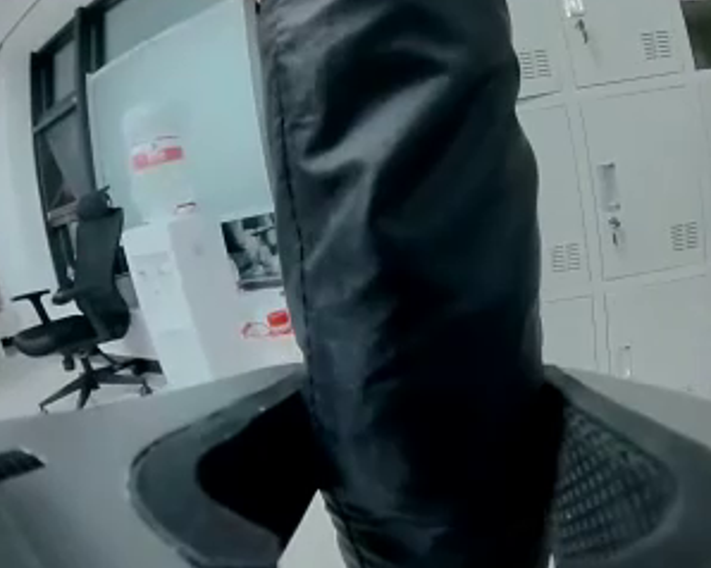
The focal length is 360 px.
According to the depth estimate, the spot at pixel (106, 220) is 1.97m from the camera.
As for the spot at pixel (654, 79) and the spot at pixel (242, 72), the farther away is the spot at pixel (242, 72).
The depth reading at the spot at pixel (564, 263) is 0.75m.
